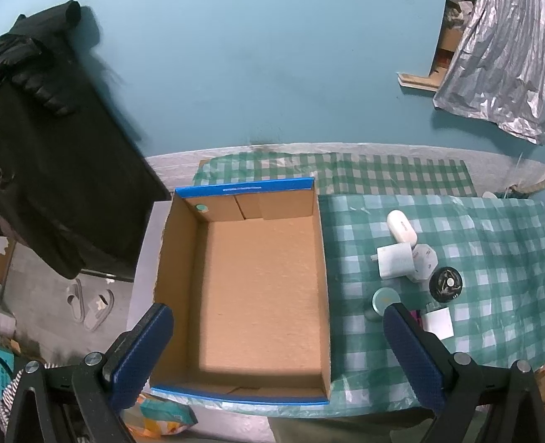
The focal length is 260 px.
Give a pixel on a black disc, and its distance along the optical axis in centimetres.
(445, 285), 34.0 cm

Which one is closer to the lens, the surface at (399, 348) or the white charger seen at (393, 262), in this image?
surface at (399, 348)

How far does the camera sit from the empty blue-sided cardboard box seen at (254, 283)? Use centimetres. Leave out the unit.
41.3

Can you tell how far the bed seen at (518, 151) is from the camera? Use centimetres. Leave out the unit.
no bed in view

